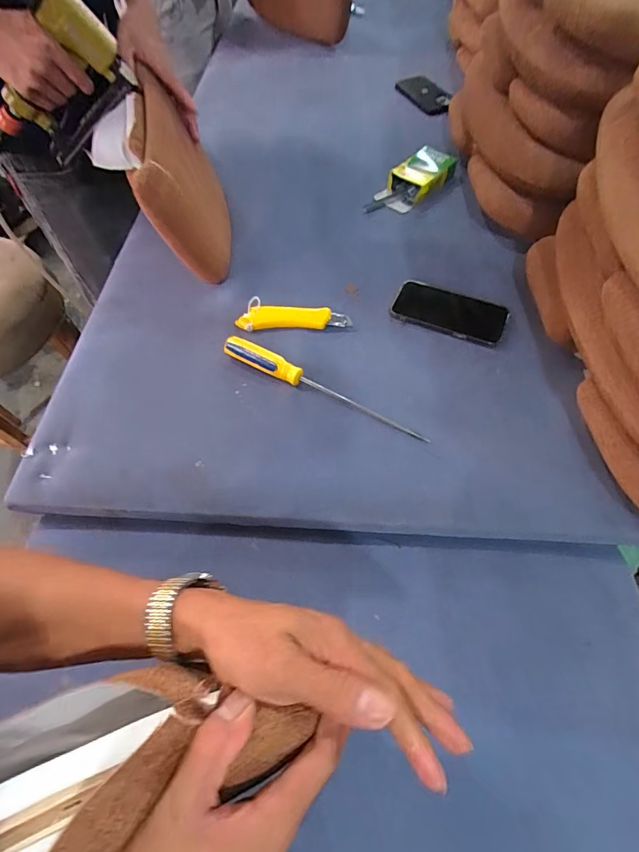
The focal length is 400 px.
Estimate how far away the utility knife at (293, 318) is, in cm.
57.8
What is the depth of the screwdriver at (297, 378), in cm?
51.2
